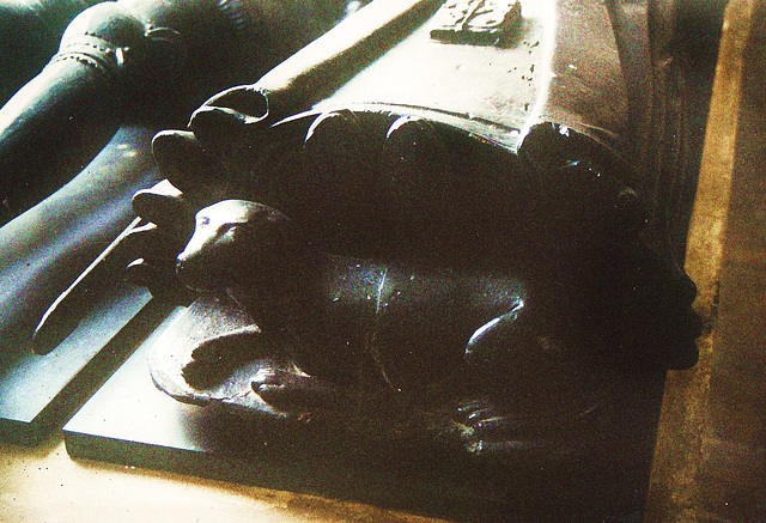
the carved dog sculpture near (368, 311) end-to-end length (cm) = 40.0
